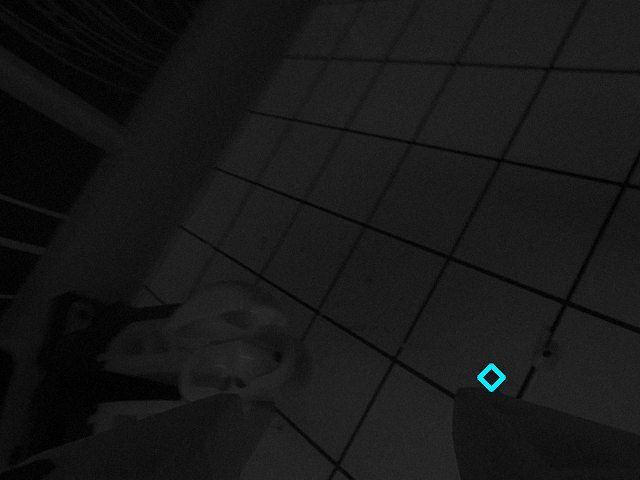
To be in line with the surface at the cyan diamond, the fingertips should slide 11.1 cm to the right.
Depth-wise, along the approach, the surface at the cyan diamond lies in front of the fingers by 17.7 cm.
